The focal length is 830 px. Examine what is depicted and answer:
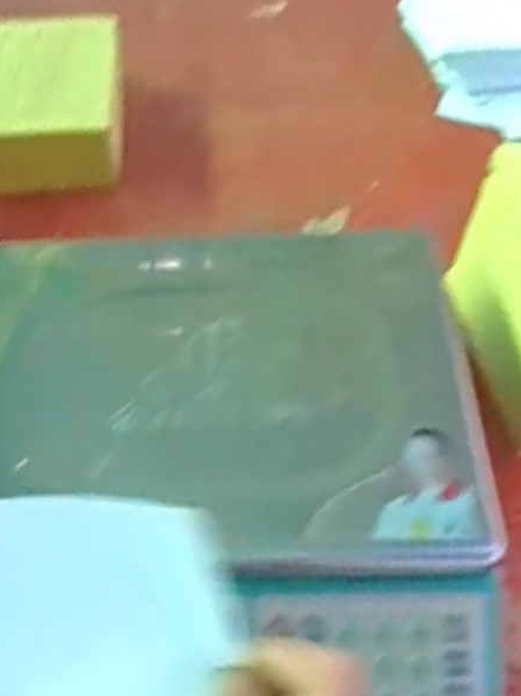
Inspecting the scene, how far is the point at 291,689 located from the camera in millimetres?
289

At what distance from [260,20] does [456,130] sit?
245 millimetres

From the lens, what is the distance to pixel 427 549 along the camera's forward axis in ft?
1.393

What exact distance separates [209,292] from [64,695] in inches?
10.40

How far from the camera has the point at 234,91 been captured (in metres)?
0.810

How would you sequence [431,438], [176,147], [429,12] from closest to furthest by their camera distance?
[431,438]
[176,147]
[429,12]

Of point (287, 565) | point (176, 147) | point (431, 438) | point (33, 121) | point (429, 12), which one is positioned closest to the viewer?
point (287, 565)

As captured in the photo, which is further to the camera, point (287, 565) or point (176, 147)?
point (176, 147)

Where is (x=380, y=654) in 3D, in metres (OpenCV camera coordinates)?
(0.061, 0.157, 0.429)

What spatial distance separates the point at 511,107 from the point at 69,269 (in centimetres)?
45.7

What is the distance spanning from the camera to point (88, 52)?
2.354 ft

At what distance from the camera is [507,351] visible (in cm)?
57.0

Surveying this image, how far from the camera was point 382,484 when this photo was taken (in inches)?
17.45

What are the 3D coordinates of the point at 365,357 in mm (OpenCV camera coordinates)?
(61, 5, 493)

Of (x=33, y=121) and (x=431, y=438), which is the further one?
(x=33, y=121)

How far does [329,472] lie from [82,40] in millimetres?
479

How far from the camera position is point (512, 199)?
1.863ft

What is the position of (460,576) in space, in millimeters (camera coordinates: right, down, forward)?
(101, 116, 428)

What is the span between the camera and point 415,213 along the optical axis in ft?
2.341

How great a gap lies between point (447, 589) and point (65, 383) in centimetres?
23.7

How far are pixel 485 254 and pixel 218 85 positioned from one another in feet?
1.173

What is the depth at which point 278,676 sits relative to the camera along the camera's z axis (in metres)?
0.292
